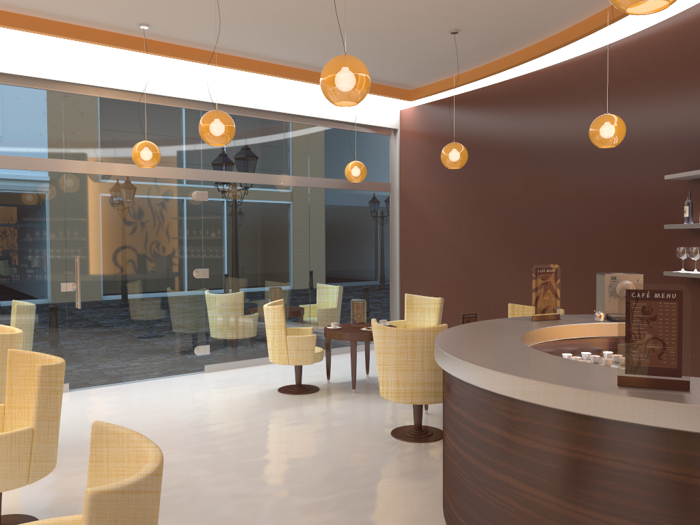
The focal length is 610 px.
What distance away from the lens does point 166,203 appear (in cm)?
755

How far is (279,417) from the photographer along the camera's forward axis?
5.87m

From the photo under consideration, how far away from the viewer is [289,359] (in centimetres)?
662

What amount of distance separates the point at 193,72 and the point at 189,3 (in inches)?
73.1

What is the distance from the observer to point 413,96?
918 centimetres

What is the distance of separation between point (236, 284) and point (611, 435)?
633cm

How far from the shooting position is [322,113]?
8806 mm

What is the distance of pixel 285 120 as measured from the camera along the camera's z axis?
28.0 ft

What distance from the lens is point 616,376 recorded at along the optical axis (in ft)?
8.59

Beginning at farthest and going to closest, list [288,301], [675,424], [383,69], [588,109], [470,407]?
[288,301] > [383,69] > [588,109] > [470,407] > [675,424]

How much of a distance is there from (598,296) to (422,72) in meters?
4.67

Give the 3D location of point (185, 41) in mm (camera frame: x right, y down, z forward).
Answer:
(-1881, -2530, 6934)

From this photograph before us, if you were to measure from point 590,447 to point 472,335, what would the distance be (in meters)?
1.39

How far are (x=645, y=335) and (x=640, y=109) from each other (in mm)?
4487

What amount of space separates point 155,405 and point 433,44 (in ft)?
16.7

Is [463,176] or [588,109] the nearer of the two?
[588,109]

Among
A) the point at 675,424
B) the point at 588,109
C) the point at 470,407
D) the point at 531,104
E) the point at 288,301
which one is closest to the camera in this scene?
the point at 675,424

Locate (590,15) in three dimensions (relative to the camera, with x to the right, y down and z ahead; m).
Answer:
(2.47, -2.53, 6.21)

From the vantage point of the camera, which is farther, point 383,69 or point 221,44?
point 383,69

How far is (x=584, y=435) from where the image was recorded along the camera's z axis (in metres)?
2.44

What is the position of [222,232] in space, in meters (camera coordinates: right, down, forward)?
(-1.68, -0.40, 8.01)

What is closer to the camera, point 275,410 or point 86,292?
point 275,410

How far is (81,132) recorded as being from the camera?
694 cm
